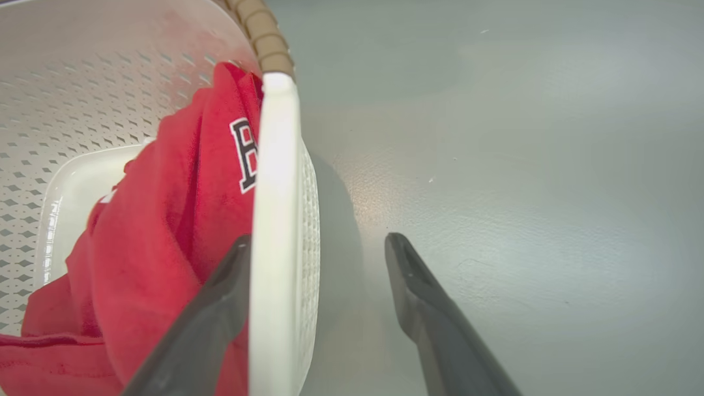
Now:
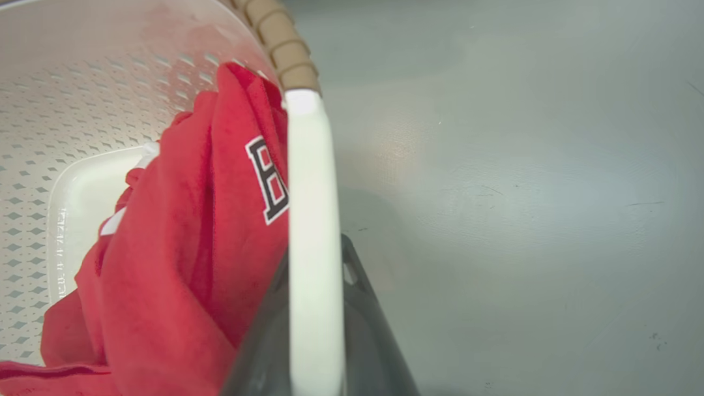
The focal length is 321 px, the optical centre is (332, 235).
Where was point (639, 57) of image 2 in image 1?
[647, 99]
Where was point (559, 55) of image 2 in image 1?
[534, 93]
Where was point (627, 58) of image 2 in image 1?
[630, 100]
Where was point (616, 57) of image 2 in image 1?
[614, 99]
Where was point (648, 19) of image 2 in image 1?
[651, 50]
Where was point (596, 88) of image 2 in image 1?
[593, 142]
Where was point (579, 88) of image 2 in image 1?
[570, 141]
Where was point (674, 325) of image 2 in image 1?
out of view
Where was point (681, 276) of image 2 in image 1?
out of view
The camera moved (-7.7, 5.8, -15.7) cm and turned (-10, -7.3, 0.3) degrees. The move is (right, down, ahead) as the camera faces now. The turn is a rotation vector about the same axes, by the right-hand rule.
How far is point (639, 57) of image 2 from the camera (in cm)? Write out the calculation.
Same point in image 1: (647, 99)
Lens distortion: too large to triangulate
Estimated depth: about 33.0 cm
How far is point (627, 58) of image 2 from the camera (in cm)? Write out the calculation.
Same point in image 1: (630, 100)
Lens distortion: too large to triangulate
Estimated depth: about 33.4 cm
